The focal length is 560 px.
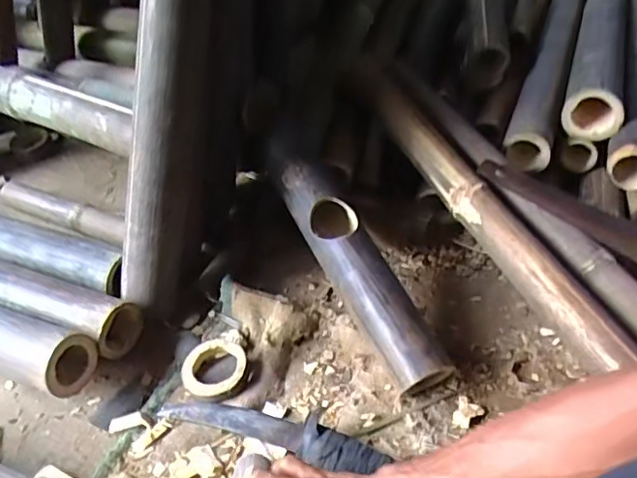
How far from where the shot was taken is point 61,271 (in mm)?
747

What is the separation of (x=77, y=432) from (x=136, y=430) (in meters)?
0.068

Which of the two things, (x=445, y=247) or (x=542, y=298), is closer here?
(x=542, y=298)

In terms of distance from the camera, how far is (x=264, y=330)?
2.336 ft

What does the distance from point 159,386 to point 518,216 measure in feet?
1.599

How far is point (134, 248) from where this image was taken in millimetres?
687

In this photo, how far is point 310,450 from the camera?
57.6 centimetres

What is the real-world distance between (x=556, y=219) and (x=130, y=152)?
20.71 inches

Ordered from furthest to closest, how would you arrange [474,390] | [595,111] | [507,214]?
[595,111], [507,214], [474,390]

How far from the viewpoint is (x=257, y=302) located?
0.728m

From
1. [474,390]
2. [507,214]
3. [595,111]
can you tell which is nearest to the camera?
[474,390]

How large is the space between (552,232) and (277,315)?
14.07 inches

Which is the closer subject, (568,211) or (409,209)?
(568,211)

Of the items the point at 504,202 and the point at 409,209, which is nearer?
the point at 504,202

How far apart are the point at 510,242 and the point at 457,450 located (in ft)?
1.080

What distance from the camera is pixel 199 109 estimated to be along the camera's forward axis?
2.684 ft

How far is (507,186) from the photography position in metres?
0.718

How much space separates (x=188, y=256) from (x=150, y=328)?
0.426 feet

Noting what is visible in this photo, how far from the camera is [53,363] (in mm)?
603

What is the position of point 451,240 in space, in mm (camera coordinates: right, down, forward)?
(199, 2, 836)

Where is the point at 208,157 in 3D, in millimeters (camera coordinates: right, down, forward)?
(-172, -128, 875)

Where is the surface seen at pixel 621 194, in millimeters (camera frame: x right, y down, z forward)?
(415, -60, 765)

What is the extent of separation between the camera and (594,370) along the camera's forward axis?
60.2 centimetres
